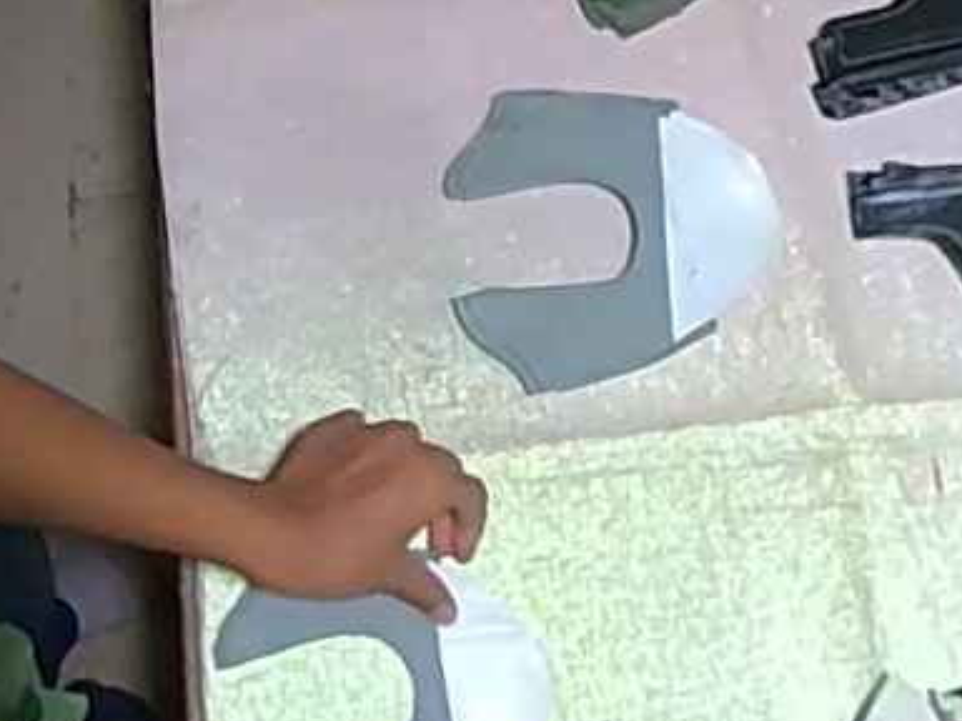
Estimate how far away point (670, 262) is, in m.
0.70
